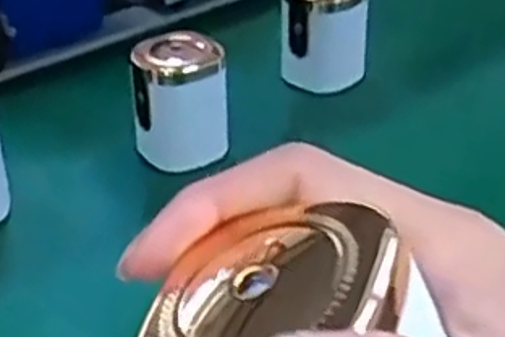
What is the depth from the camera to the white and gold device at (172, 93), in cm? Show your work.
Opposite edges: (179, 31), (179, 174)
Real span across the view ≈ 9.1 cm
Span in pixels = 174 - 31 = 143 px
Focal length ≈ 930 px
Distance from the camera = focal length · real span / span in pixels = 930 · 9.1 / 143 = 59.2 cm
